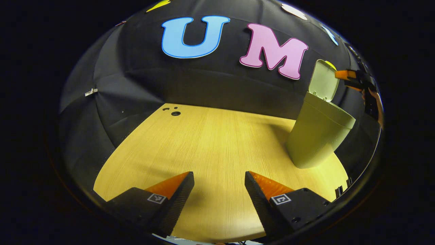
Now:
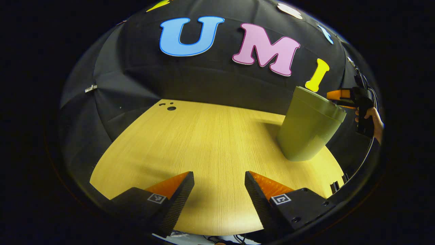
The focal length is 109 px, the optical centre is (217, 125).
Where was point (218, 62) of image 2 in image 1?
[224, 65]
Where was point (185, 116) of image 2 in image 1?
[190, 122]
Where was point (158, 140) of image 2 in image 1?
[163, 147]
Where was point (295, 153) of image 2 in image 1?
[304, 160]
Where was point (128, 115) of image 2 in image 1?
[131, 119]
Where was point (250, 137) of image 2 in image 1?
[259, 144]
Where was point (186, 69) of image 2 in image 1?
[190, 72]
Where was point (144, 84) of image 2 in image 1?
[147, 88]
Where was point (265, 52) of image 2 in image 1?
[273, 54]
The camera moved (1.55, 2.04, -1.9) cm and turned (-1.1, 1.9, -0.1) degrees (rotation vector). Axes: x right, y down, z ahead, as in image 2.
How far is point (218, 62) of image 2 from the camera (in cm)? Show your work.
Same point in image 1: (224, 65)
Lens distortion: too large to triangulate
Depth by eye: about 46.8 cm
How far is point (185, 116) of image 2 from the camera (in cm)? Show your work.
Same point in image 1: (190, 122)
Lens distortion: small
Corrected for the turn = (190, 122) rotated by (1.1, -1.9, 0.1) degrees = (186, 120)
Disparity in y = 120 - 116 = 4 px, too small to triangulate
Depth by eye: about 53.4 cm
